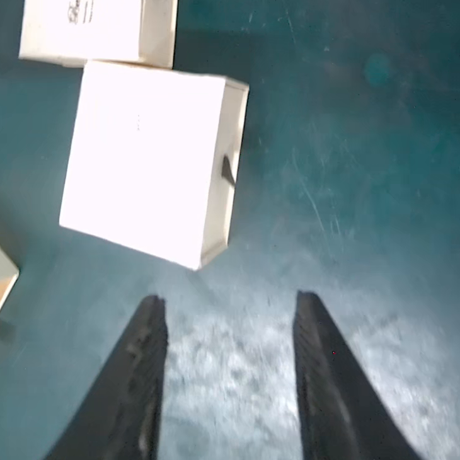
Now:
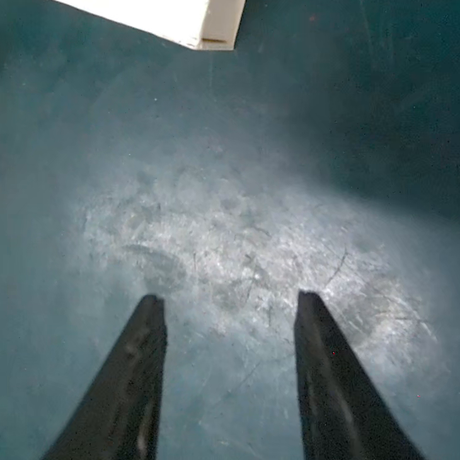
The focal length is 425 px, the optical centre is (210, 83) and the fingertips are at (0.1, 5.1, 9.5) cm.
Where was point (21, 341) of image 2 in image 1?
out of view
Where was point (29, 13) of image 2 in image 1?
[73, 240]
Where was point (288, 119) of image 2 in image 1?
[275, 300]
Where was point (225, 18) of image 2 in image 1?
[218, 229]
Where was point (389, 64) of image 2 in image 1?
[341, 253]
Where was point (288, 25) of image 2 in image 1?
[265, 226]
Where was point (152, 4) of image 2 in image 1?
[164, 230]
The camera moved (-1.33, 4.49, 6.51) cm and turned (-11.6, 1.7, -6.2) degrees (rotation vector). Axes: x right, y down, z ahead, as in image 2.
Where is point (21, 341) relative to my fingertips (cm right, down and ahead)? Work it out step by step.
Match in image 1: out of view, so can't triangulate
Estimated depth ≈ 20.1 cm
Right of the camera ≈ -9.0 cm
Down from the camera ≈ 11.4 cm
Offset = (right, down, depth) − fingertips = (-9.0, 11.4, 20.1) − (0.1, 5.1, 9.5) = (-9.1, 6.3, 10.6) cm
Between the fingers? no
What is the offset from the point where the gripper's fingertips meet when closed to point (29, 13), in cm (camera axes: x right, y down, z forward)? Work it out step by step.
Match in image 1: (73, 240)
Lens distortion: small, but non-square pixels can throw off triangulation
Estimated depth ≈ 19.4 cm
Right of the camera ≈ -8.3 cm
Down from the camera ≈ -3.0 cm
Offset = (right, down, depth) − fingertips = (-8.3, -3.0, 19.4) − (0.1, 5.1, 9.5) = (-8.4, -8.1, 9.9) cm
Between the fingers? no
